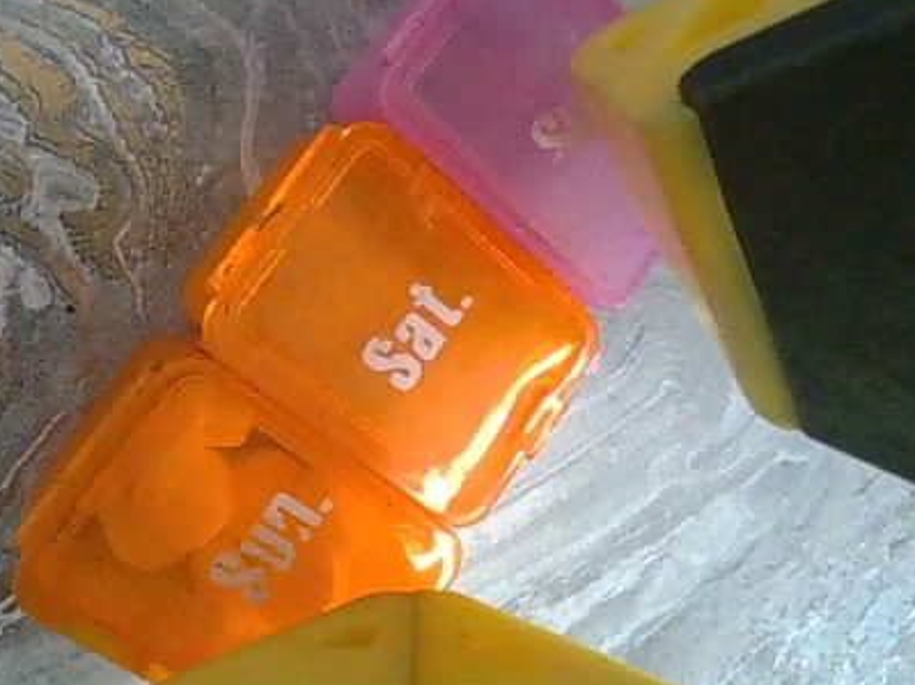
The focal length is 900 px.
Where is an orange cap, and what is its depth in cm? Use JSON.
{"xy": [358, 292], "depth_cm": 9.0}
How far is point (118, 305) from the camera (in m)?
0.104
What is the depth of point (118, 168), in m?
0.102
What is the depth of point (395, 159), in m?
0.091
